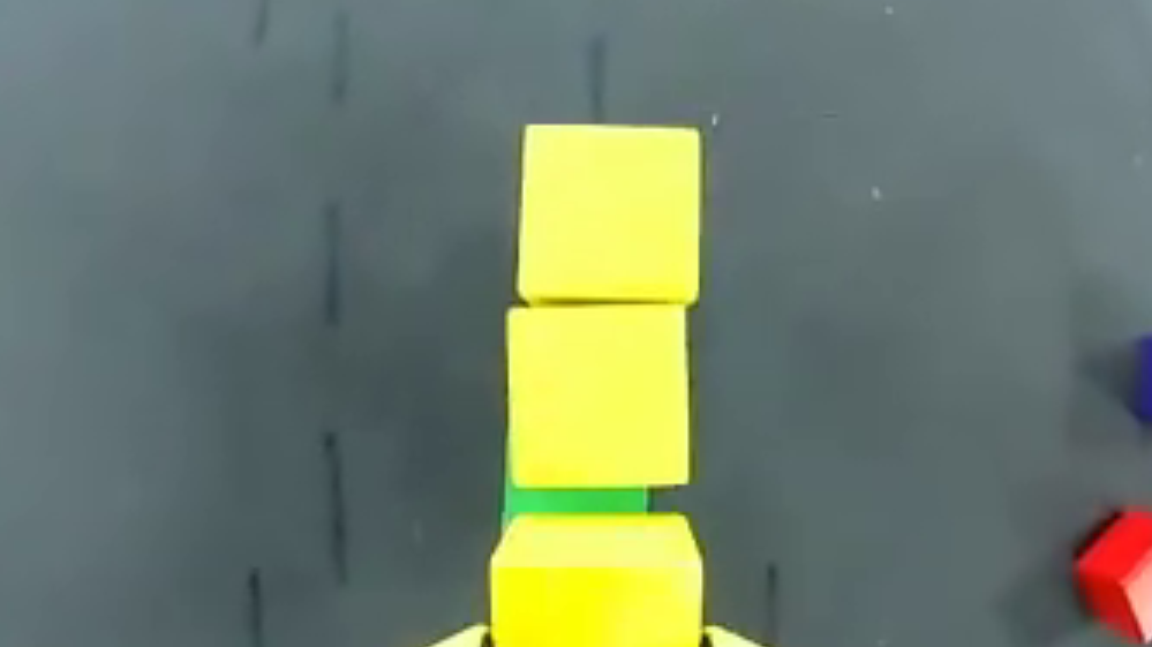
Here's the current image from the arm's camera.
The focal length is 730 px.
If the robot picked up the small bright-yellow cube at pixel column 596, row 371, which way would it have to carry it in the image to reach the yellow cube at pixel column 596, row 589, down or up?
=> down
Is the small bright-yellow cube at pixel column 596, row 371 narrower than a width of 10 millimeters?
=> No
